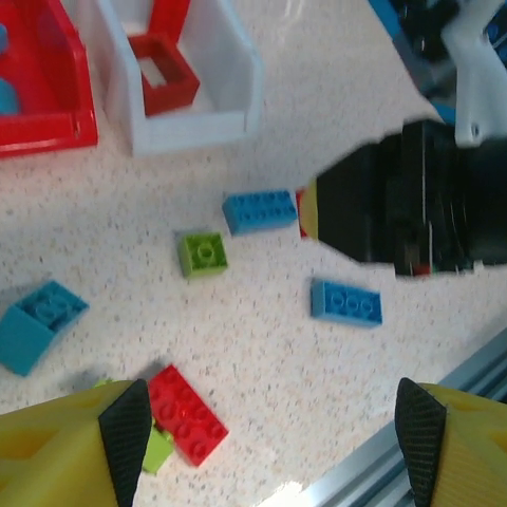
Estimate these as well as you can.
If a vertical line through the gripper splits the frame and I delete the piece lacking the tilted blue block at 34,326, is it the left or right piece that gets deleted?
Right
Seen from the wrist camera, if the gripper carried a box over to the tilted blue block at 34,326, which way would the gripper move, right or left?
Left
